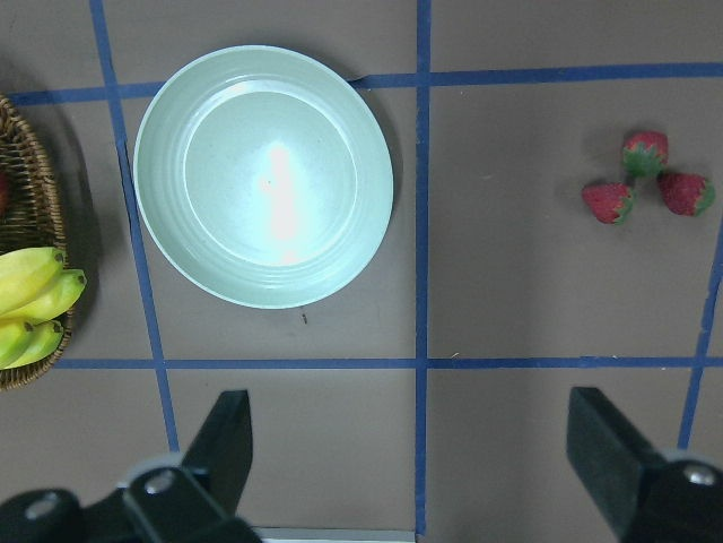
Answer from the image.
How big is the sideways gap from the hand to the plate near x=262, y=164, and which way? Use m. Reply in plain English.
0.101 meters to the left, roughly.

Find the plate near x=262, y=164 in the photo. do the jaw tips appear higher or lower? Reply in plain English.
The jaw tips are lower in the photo.

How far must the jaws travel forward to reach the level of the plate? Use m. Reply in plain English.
The plate: 0.268 meters.

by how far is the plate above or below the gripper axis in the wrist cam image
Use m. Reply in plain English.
0.066 meters up in the wrist view.

